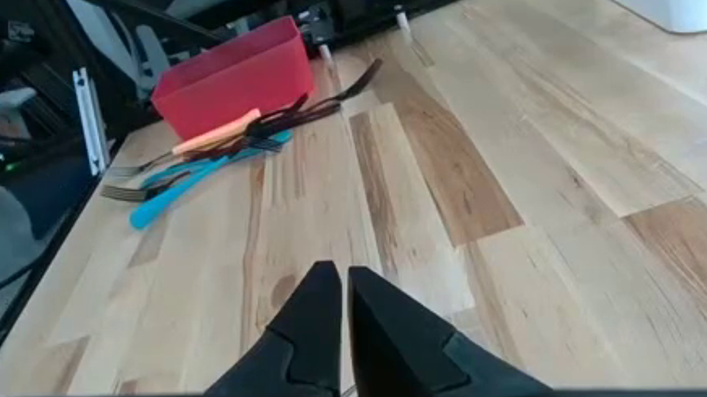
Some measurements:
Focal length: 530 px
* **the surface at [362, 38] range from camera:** 704 mm
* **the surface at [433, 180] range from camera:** 386 mm
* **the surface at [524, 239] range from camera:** 309 mm
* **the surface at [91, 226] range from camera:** 523 mm
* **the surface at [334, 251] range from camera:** 357 mm
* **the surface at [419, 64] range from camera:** 571 mm
